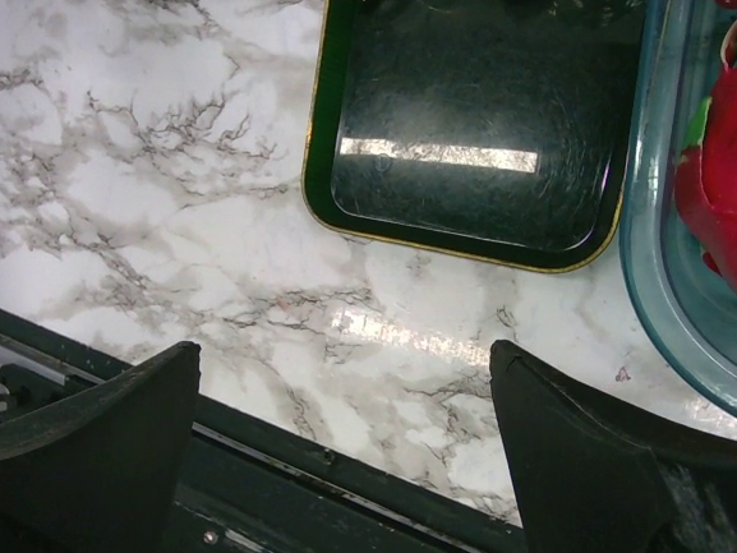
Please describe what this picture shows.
The picture shows a dark green tray on a white and grey marble-patterned surface, beside a translucent blue container holding a red object with a green part, with two black gripper fingers in the foreground.
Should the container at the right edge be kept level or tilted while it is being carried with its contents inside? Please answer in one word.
Level
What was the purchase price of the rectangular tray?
The price of the tray cannot be determined from the photo.
what is distance between the dark tray at pixel [475, 157] and the surface at [137, 505]
(in metres) Digits only.
0.245
